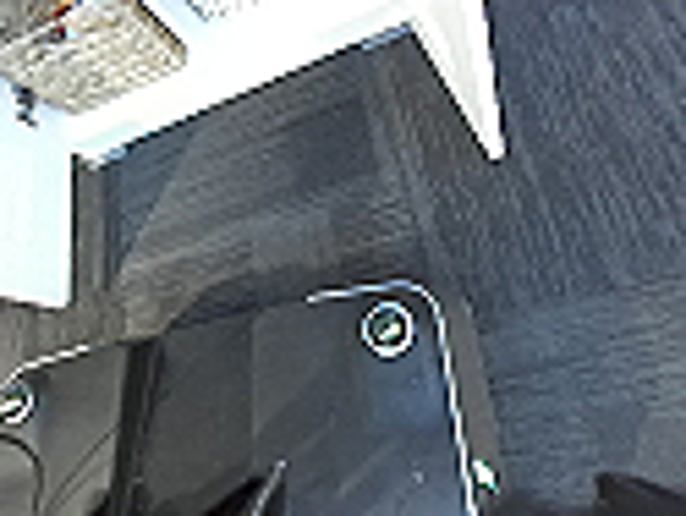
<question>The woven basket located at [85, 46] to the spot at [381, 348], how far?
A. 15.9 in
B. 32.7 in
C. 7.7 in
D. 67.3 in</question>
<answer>B</answer>
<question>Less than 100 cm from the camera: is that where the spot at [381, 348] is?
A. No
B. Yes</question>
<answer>B</answer>
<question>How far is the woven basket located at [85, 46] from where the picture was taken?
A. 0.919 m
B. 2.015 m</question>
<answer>A</answer>
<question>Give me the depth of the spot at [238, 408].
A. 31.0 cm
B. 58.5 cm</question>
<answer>B</answer>
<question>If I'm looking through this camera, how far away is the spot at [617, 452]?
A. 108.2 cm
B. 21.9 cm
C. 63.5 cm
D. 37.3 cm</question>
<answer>C</answer>
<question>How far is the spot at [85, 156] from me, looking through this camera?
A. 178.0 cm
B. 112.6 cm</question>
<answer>B</answer>
